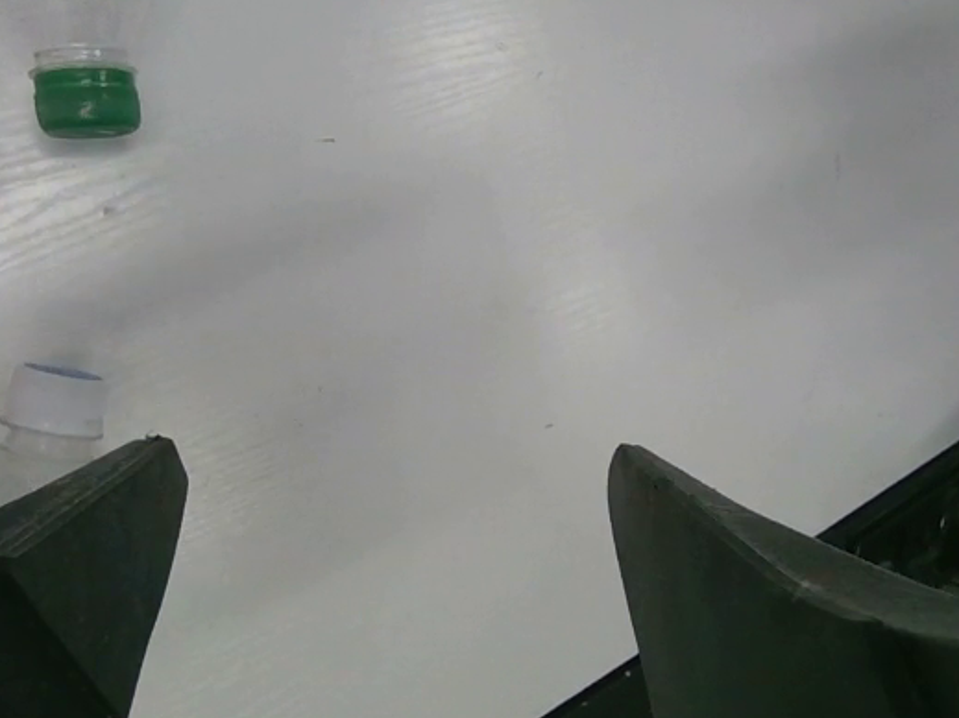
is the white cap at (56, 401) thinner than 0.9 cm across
no
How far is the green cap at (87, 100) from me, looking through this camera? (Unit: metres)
0.250 m
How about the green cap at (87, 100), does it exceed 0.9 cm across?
yes
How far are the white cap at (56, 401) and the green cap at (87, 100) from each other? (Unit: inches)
3.7 in
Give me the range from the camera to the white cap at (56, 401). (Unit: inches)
9.9 in
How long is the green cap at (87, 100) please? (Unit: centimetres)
3.1 cm
